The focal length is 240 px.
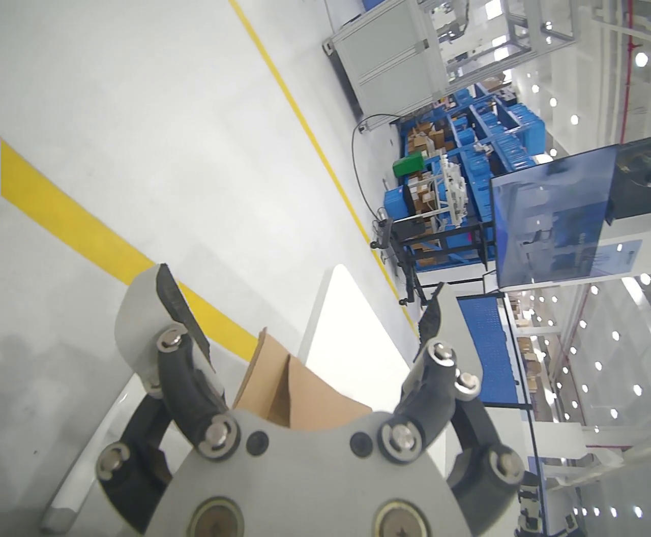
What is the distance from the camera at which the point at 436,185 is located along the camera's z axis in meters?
2.99

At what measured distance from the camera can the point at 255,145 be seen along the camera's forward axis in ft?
3.94

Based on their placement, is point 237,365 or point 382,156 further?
point 382,156

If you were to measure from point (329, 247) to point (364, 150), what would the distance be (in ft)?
5.62

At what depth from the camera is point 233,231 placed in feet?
3.28

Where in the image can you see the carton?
(300, 389)

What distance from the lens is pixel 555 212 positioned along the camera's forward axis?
180.8 cm

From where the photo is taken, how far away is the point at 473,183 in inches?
124.00

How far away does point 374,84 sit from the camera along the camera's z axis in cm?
241.6

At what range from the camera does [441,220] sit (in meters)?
2.69

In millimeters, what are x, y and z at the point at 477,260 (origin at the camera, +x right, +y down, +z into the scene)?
(2134, -163, 3047)

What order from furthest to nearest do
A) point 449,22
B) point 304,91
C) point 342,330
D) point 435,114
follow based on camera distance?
point 435,114 > point 449,22 > point 304,91 > point 342,330

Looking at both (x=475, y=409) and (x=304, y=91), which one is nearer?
(x=475, y=409)

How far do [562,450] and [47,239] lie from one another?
647.2 centimetres

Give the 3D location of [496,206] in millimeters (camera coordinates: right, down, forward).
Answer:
(1516, -545, 1927)

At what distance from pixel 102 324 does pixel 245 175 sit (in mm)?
806

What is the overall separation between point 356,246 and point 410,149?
3.77 meters

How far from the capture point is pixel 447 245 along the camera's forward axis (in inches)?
109.86
